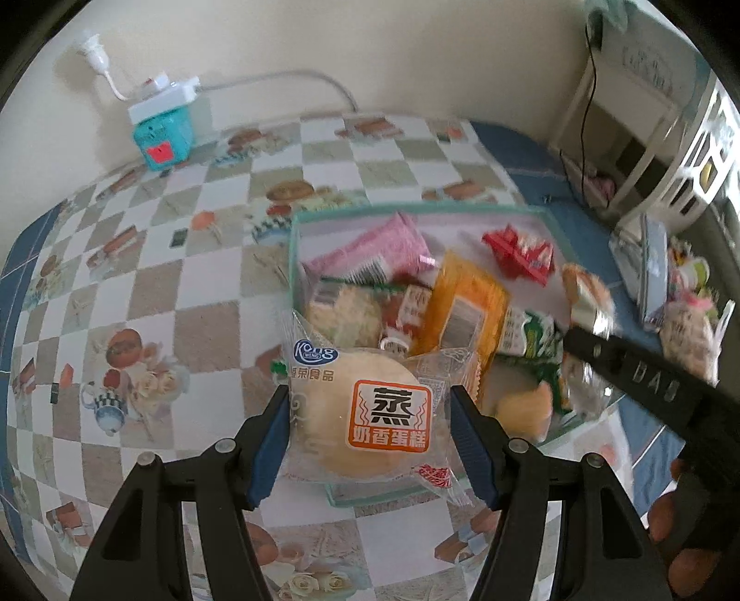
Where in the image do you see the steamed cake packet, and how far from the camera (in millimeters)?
[366,416], 99 millimeters

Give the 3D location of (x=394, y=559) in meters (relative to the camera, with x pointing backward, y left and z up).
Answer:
(-0.149, -0.019, -0.173)

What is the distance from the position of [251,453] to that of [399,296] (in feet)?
0.520

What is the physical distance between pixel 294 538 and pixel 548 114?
2.614 ft

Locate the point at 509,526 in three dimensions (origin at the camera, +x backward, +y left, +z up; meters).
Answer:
(-0.044, -0.031, -0.046)

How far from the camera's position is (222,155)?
1.059ft

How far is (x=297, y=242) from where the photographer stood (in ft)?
0.774

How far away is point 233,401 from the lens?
19.1 centimetres

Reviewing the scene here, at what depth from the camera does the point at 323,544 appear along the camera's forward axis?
152 mm

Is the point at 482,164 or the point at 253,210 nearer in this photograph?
the point at 253,210

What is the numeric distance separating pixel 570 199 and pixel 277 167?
17.87 inches

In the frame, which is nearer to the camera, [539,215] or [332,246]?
[332,246]

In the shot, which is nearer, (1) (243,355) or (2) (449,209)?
(1) (243,355)

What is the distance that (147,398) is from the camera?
180mm

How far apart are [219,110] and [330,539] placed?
560mm

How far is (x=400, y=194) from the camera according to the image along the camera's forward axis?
30.0 centimetres

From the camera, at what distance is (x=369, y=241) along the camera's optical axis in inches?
8.36

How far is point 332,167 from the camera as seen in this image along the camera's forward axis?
1.033 feet
